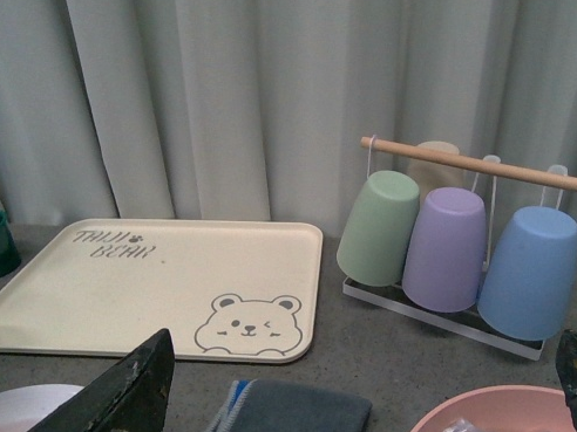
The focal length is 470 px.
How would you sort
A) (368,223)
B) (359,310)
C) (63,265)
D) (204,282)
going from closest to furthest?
(368,223), (359,310), (204,282), (63,265)

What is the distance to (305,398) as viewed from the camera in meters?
0.414

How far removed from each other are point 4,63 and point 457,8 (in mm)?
561

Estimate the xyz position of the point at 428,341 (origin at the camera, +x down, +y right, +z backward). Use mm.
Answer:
(137, 153, -495)

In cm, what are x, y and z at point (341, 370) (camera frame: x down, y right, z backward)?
(15.7, 5.4, -46.4)

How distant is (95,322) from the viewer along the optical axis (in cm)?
54.8

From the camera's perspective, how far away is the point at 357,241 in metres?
0.489

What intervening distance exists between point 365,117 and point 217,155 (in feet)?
0.676

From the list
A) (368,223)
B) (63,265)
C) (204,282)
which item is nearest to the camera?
(368,223)

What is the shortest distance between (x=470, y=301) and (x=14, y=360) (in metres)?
0.483

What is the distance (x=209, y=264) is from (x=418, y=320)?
0.287 meters

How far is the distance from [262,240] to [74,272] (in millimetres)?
257

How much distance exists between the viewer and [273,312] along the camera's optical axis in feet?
1.794

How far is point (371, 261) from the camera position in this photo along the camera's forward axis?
0.488 metres

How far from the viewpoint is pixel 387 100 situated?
0.601 meters

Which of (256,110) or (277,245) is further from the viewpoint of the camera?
(277,245)

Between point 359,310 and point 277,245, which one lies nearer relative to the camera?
point 359,310

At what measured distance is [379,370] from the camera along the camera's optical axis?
0.461 meters

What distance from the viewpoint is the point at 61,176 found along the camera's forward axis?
2.320ft

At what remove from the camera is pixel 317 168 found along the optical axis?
0.653 meters

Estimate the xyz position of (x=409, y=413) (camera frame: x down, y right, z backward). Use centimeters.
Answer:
(18.2, 11.1, -41.3)

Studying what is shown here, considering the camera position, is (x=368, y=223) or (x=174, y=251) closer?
(x=368, y=223)

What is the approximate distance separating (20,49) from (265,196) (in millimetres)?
359
